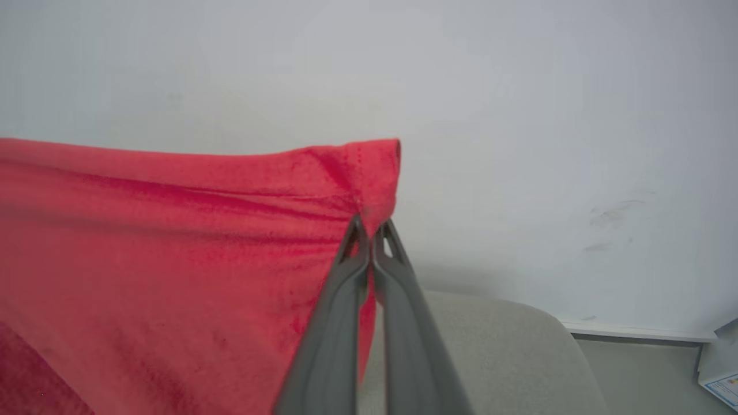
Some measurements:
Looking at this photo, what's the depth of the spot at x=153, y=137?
I'd estimate 46.3 cm.
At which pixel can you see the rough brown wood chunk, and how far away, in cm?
There isn't a rough brown wood chunk in this view.
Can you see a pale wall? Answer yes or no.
yes
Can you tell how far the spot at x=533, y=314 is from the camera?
Close to 46.9 cm.
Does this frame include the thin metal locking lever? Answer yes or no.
no
